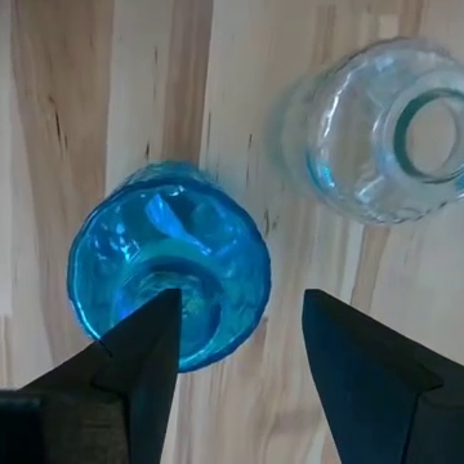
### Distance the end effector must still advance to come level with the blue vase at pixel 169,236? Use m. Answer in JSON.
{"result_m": 0.019}

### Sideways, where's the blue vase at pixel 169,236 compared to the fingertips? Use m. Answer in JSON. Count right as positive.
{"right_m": -0.022}

